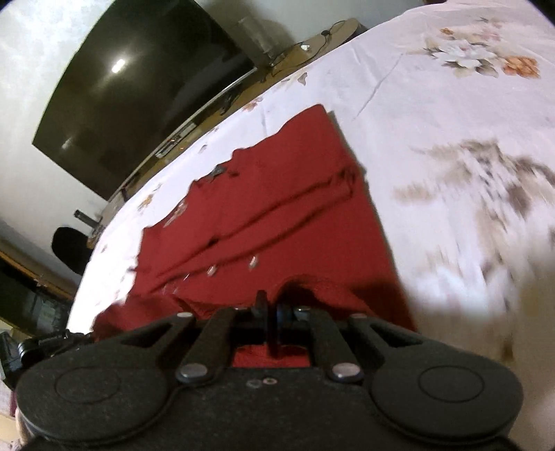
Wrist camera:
**Estimate the depth separation of the surface at (176, 192) relative to the surface at (278, 248).
A. 15.4 cm
B. 30.7 cm**
B.

**How much distance separates the camera from the surface at (59, 222)?
A. 183.7 cm
B. 364.3 cm**
A.

**Work out how far the surface at (66, 227) is from the camera's viewpoint.
A. 413.5 cm
B. 188.9 cm
C. 127.7 cm
D. 279.5 cm**
B.

